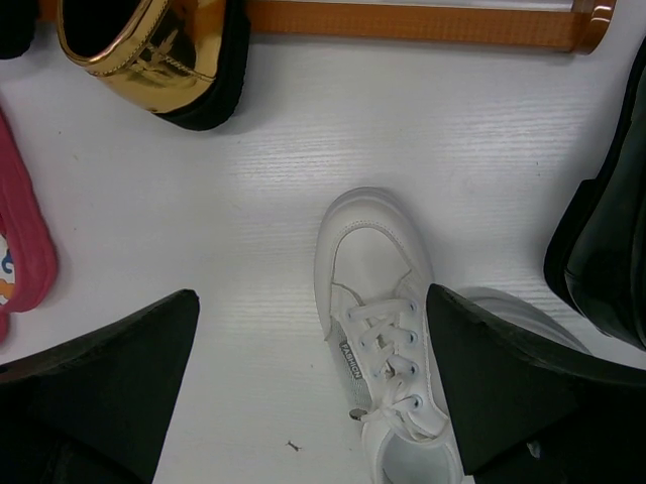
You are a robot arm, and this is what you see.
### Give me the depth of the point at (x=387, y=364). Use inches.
I'd estimate 9.9 in.

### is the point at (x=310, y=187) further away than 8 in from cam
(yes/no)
Yes

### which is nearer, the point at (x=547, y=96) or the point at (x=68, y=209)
Closer: the point at (x=547, y=96)

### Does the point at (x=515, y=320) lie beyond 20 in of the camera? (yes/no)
No

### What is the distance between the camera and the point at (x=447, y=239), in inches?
Around 11.7 in.

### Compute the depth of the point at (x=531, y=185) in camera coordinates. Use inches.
That's 11.0 in.

